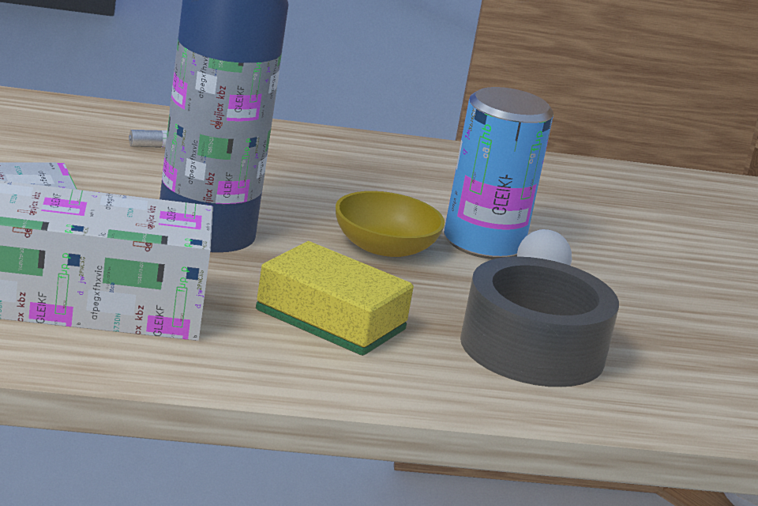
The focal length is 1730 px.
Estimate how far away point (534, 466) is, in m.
1.13
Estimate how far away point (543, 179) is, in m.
1.53
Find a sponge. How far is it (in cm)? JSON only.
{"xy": [334, 297], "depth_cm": 117.5}
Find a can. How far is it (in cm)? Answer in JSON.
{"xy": [497, 171], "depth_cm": 132.2}
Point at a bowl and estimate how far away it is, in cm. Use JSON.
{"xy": [388, 222], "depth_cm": 137.1}
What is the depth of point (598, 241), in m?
1.42
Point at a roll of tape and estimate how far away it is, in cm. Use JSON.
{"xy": [536, 334], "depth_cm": 116.5}
